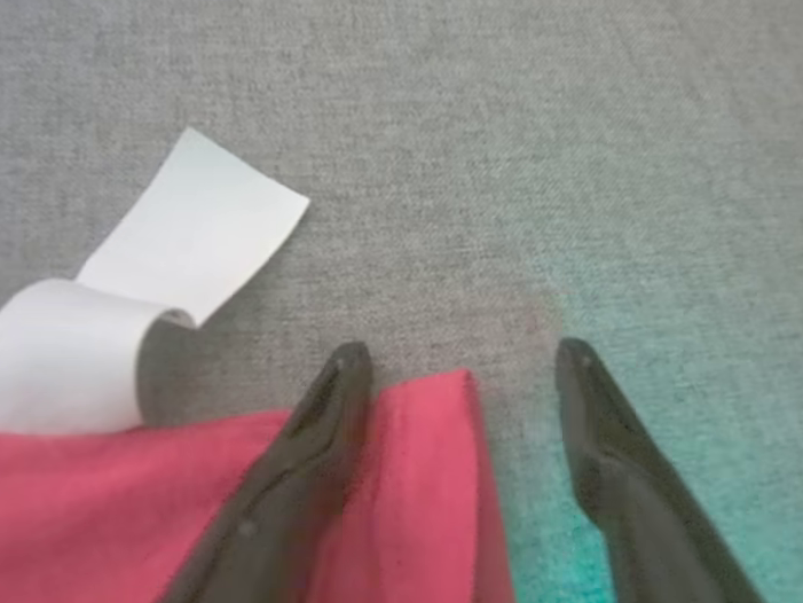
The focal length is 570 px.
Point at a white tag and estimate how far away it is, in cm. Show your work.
Position in the image: (210, 219)
Opposite edges: (19, 431), (235, 157)
Apparent size = sqrt((235 - 19)**2 + (431 - 157)**2) = 349 px
Physical size ~ 5.8 cm
Depth = focal length * physical size / apparent size = 570 * 5.8 / 349 = 9.5 cm
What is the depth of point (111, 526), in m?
0.084
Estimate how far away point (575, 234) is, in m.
0.117
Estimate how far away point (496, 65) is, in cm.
12.9
